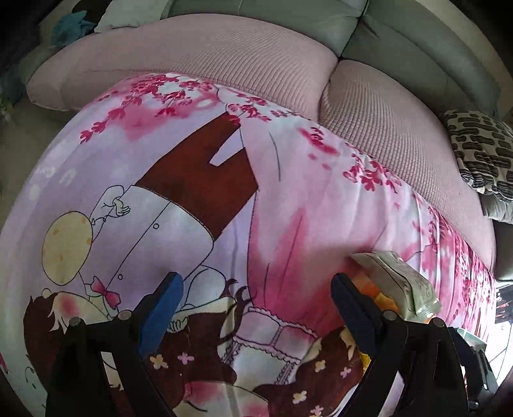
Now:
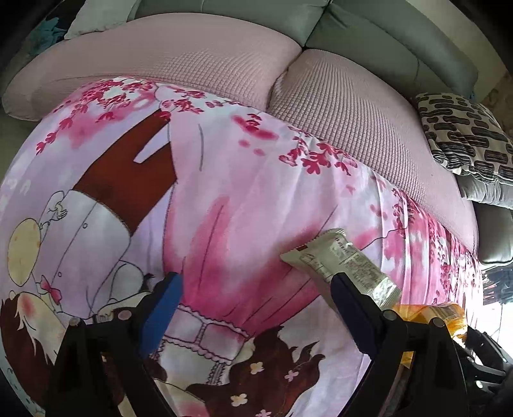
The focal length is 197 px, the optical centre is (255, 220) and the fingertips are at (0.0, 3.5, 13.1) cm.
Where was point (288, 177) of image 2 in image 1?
[351, 192]
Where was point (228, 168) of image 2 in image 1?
[303, 180]
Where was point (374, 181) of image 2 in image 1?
[414, 198]
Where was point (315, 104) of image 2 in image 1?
[361, 119]
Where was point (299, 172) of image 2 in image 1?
[359, 188]
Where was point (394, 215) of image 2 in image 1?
[429, 231]
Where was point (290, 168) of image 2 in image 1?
[352, 184]
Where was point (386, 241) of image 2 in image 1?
[423, 255]
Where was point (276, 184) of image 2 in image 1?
[342, 198]
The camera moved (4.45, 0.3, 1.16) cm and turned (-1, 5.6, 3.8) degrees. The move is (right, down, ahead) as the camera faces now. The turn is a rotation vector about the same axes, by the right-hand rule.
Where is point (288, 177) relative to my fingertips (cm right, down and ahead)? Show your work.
Match in image 1: (351, 192)
Lens distortion: too large to triangulate
Estimated depth ≈ 17.1 cm
Right of the camera = (x − centre x) × depth ÷ focal length = (288 − 255) × 17.1 ÷ 197 = 2.9 cm
Down from the camera = (y − centre y) × depth ÷ focal length = (177 − 220) × 17.1 ÷ 197 = -3.7 cm
Offset = (right, down, depth) − fingertips = (2.9, -3.7, 17.1) − (0.0, 3.5, 13.1) = (2.9, -7.2, 4.0) cm
Would the fingertips close on that exact spot? no
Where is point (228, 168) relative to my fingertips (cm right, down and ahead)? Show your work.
Match in image 1: (303, 180)
Lens distortion: small
Without the rotation = (303, 180) rotated by (1, -5.6, -3.8) degrees = (280, 175)
Parallax in x = 280 − 228 = 52 px
Pixels from centre = 280 − 255 = 25 px
Depth = (focal length × move right − pixels from centre × move ahead) ÷ parallax = (197 × 4.45 − 25 × 1.16) ÷ 52 = (876.65 − 29) ÷ 52 = 847.65 ÷ 52 = 16.3 cm
Right of the camera ≈ -2.3 cm
Down from the camera ≈ -4.5 cm
Offset = (right, down, depth) − fingertips = (-2.3, -4.5, 16.3) − (0.0, 3.5, 13.1) = (-2.3, -8.0, 3.2) cm
Would the fingertips close on that exact spot? no
